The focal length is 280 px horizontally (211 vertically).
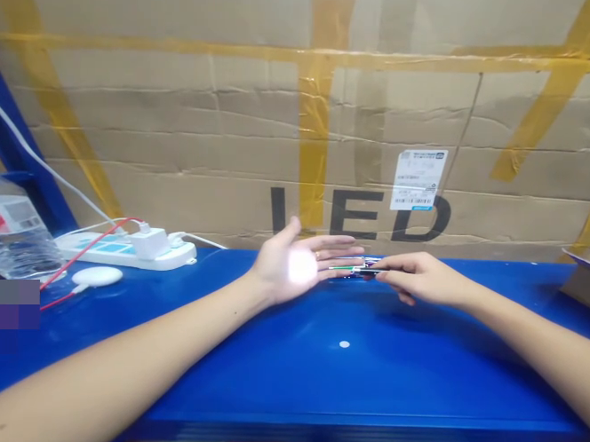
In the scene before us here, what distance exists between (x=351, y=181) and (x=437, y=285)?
294mm

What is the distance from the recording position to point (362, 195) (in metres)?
0.508

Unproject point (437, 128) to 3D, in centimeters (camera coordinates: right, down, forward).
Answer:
(21.7, -18.0, 44.2)

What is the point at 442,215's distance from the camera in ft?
1.657

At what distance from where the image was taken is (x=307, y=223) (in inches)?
21.50

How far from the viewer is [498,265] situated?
51.7 cm

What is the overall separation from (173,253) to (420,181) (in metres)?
0.448

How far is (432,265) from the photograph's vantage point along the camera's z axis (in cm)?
28.8

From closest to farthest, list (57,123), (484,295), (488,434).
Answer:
(484,295)
(488,434)
(57,123)

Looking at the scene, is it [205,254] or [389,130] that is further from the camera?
[205,254]

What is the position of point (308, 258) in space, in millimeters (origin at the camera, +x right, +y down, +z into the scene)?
(18, 65, 357)

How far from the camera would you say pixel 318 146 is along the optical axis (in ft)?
1.588

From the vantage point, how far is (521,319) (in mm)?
227

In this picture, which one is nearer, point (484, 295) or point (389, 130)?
point (484, 295)

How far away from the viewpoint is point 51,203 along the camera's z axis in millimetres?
562

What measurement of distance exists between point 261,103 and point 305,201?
7.75 inches

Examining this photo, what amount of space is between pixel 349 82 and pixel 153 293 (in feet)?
1.741

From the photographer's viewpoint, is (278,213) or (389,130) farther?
(278,213)

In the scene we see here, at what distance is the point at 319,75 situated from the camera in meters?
0.443

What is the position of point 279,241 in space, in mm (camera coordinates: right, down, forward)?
(-16, 32, 319)

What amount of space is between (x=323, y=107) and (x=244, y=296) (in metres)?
0.376

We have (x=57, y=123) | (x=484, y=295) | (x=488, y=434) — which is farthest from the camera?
(x=57, y=123)

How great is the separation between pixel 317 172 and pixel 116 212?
0.391m
